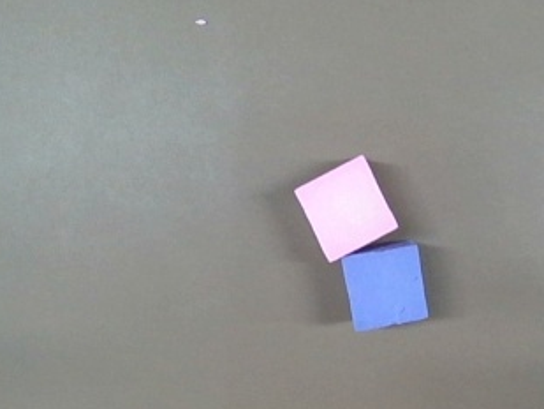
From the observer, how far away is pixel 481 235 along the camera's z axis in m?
0.57

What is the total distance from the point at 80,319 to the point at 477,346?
0.35 m

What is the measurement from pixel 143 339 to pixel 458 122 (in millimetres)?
328

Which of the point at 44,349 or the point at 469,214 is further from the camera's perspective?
the point at 44,349

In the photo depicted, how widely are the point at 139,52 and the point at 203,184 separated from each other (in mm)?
119

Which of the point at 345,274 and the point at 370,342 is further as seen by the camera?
the point at 370,342

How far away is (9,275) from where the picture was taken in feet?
2.01

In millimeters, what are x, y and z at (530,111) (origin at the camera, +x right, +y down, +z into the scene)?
(217, -78, 562)

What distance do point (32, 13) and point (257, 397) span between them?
1.220 ft

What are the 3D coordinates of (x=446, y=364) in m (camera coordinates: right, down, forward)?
(0.152, 0.139, 0.572)

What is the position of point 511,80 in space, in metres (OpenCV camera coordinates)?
(0.200, -0.103, 0.563)

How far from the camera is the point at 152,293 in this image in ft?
1.97

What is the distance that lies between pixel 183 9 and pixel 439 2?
0.689ft

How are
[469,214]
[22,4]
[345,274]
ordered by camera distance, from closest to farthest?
1. [345,274]
2. [469,214]
3. [22,4]

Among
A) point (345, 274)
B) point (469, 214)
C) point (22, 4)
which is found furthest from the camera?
point (22, 4)

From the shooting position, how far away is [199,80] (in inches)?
23.33

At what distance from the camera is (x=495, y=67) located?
0.56 meters

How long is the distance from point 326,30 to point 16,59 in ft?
0.85

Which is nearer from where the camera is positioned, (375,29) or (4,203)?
(375,29)

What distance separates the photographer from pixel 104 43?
0.60m

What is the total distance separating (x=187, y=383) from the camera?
59.8 centimetres

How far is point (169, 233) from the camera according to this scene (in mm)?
597

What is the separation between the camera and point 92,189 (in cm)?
60.4
